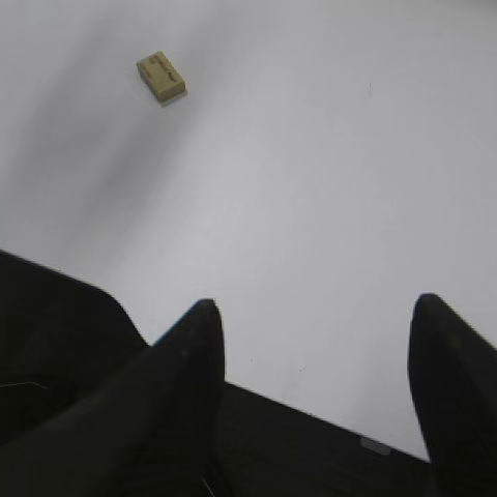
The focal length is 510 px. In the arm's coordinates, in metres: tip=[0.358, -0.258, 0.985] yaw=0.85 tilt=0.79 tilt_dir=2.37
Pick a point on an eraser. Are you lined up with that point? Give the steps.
Eraser: pixel (158, 72)
Going straight down, the gripper lands at: (300, 390)
Gap right in the picture ≈ -0.099 m
Gap up in the picture ≈ 0.216 m
Picture right, in the arm's axes = (cos(yaw), sin(yaw)) = (cos(0.85), sin(0.85)) = (0.660, 0.751)
Picture up, in the arm's axes = (-sin(yaw), cos(yaw)) = (-0.751, 0.660)
Move = gap right × picture right + gap up × picture up = -0.099 × (0.660, 0.751) + 0.216 × (-0.751, 0.660) = (-0.228, 0.068) m
New position = tip + move = (0.358, -0.258) + (-0.228, 0.068) = (0.130, -0.190) m
Length of the move = √((-0.228)² + 0.068²) = 0.238 m
Lined up (within 0.02 m)? 0.238 ≥ 0.02, so no
